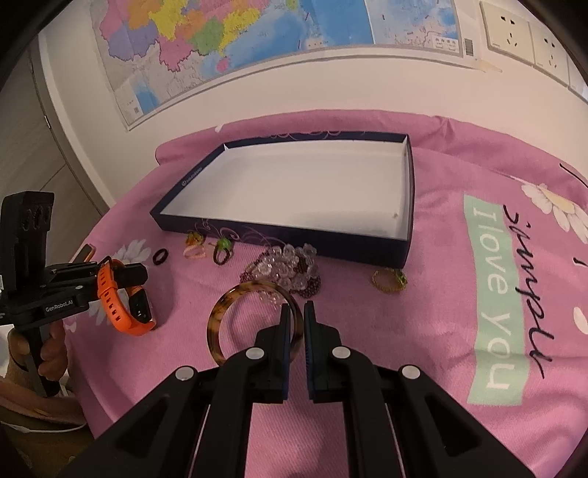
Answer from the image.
### How far into the scene is pixel (314,193), counting from the camera?
Options: 237 mm | 143 mm
237 mm

### Depth of pixel (280,169) from the viewer?
Options: 288 mm | 149 mm
288 mm

### is pixel (470,256) nearer to camera compared to pixel (224,77)
Options: Yes | No
Yes

### Tell me the distance from the camera to pixel (473,313).
Options: 54 mm | 117 mm
117 mm

### What's the camera depth reading for pixel (286,260)?
Options: 78 mm | 165 mm | 346 mm | 37 mm
165 mm

### Camera distance of pixel (190,339)?
Options: 264 mm | 157 mm
157 mm

### Measure the straight-line distance from pixel (286,260) to pixel (224,77).
Options: 411 mm | 236 mm
411 mm

